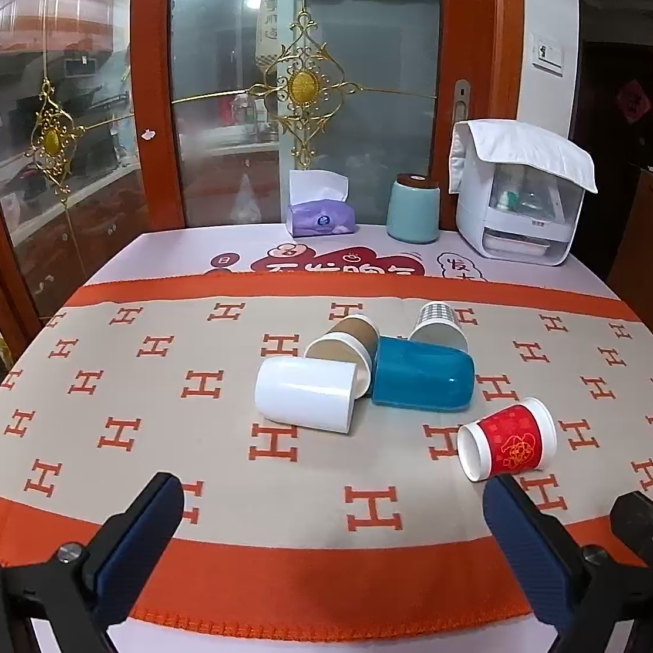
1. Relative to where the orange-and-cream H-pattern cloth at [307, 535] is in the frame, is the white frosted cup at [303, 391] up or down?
Up.
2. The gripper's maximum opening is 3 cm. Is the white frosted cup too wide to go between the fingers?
Yes.
